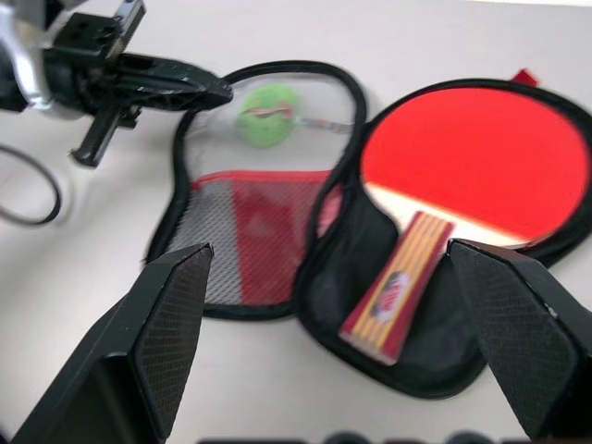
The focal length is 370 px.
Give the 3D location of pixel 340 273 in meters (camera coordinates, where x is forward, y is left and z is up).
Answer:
(0.239, -0.033, -0.034)

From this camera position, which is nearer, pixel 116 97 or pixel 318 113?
pixel 116 97

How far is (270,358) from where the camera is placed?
22.3 centimetres

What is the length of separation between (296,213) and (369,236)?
0.184 feet

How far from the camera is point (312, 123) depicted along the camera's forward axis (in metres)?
0.338

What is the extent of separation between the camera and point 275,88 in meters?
0.370

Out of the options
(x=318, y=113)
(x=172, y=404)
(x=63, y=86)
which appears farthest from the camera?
(x=318, y=113)

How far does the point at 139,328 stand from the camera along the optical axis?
0.206ft

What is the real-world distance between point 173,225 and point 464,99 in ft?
0.870

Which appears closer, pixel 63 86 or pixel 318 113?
pixel 63 86

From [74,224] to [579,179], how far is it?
0.399 metres

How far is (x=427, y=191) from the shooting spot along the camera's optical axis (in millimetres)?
264

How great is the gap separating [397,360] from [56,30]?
0.285 meters

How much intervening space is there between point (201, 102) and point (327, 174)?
0.109 meters

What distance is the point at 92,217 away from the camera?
31.7cm

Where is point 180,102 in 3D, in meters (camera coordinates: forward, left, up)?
(0.260, 0.079, 0.086)

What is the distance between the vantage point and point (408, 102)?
31.8cm

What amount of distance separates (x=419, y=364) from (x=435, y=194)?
119 mm

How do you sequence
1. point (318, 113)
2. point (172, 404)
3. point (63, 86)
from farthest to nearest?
point (318, 113) > point (63, 86) > point (172, 404)

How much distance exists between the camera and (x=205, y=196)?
0.292 metres

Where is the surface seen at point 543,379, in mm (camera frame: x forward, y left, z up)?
(66, -46, -29)

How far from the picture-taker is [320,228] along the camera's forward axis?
0.257 meters

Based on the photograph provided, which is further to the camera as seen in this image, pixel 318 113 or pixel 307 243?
pixel 318 113
